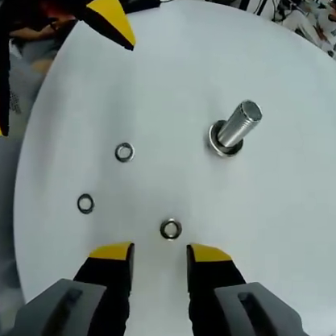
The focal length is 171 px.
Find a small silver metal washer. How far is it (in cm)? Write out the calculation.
Position in the image: (169, 229)
Endpoints: (159, 229), (181, 229)
Apparent size = 181 − 159 = 22 px
True size ≈ 1.9 cm
Depth = focal length × true size / apparent size = 171 × 1.9 / 22 = 14.8 cm
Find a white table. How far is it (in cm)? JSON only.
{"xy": [211, 46], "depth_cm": 19.7}
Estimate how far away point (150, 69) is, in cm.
18.5
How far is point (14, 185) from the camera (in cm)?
16.8
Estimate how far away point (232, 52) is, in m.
0.195
